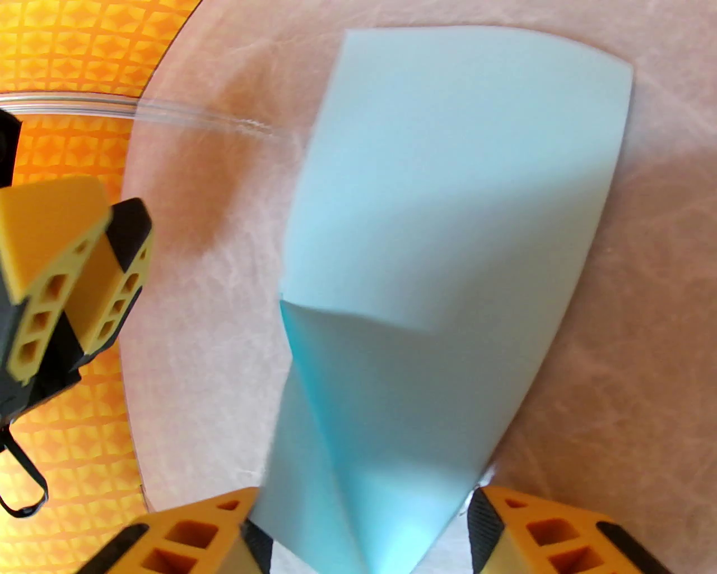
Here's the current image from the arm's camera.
How much should the hand move in the plane normal to the approach direction to point right at the sheet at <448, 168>? (Unit: centimeters)
Right 2.2 centimetres, up 7.4 centimetres.
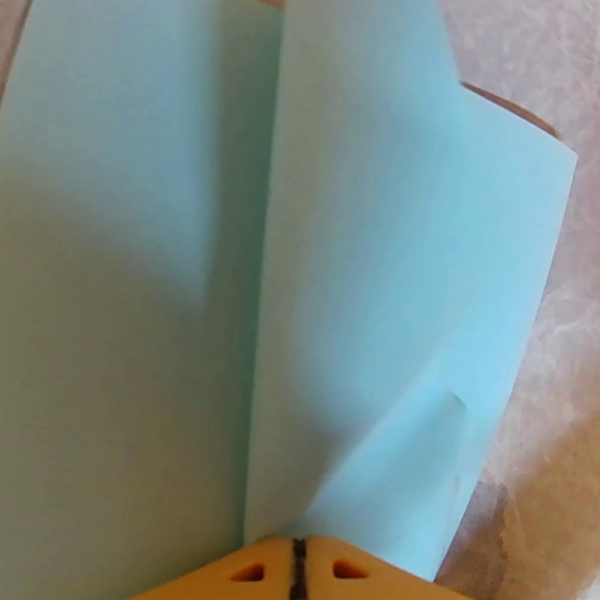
How much should the hand move in the plane normal to the approach direction to point right at the paper at <99, 309>? (Unit: centimeters)
Left 1.6 centimetres, up 4.4 centimetres.
